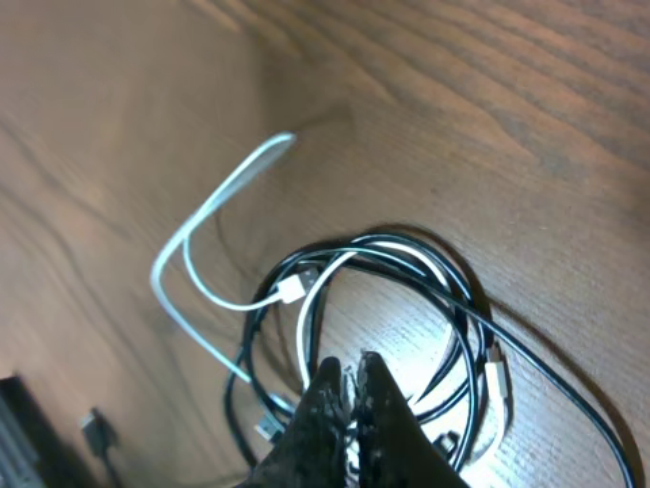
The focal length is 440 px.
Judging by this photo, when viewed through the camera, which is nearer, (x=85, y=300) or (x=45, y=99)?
(x=85, y=300)

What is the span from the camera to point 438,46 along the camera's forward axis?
235mm

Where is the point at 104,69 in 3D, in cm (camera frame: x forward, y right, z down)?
(39.1, -19.4, -15.4)

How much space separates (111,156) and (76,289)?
0.407 ft

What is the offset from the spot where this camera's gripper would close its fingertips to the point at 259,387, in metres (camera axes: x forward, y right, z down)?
(0.192, -0.045, 0.058)

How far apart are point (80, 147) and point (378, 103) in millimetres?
297

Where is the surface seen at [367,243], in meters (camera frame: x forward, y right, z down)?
(0.249, 0.024, 0.000)

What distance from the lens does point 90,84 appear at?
0.402 meters

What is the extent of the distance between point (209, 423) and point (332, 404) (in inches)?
10.31

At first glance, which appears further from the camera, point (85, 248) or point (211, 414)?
point (85, 248)

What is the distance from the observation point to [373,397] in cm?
7.7

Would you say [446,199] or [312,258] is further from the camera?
[312,258]

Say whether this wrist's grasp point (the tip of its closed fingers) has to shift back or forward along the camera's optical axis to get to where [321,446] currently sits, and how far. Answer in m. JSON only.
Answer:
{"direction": "back", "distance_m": 0.028}

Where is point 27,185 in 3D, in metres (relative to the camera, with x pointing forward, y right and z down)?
(0.451, -0.300, -0.060)

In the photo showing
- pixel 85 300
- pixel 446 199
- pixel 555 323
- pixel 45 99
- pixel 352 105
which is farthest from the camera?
pixel 45 99

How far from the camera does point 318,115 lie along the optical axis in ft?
0.897

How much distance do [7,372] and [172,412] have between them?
0.247m

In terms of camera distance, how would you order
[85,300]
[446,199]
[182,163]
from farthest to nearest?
[85,300] → [182,163] → [446,199]

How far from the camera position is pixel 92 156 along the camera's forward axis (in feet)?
1.297

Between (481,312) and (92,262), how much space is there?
1.082ft

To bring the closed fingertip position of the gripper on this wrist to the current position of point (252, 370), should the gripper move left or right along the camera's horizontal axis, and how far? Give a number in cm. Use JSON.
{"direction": "left", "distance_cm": 5.0}

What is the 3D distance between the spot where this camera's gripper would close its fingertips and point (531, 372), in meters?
0.149

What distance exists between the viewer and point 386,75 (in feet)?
0.822

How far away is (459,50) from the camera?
0.229 m

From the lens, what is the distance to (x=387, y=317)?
244 millimetres

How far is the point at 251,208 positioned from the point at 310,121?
0.070 m

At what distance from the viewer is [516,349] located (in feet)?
0.678
